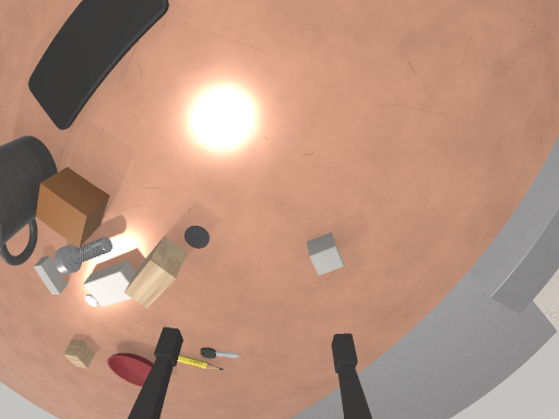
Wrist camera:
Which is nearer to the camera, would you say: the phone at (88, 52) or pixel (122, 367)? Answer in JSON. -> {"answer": "phone at (88, 52)"}
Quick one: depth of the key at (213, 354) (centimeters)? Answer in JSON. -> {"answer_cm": 32.1}
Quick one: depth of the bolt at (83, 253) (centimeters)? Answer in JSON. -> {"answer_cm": 22.5}
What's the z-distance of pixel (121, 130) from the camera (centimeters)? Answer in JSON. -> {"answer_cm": 19.7}
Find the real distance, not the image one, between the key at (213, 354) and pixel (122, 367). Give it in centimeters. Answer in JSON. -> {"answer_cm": 17.5}
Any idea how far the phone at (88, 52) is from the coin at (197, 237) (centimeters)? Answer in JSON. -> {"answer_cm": 18.6}
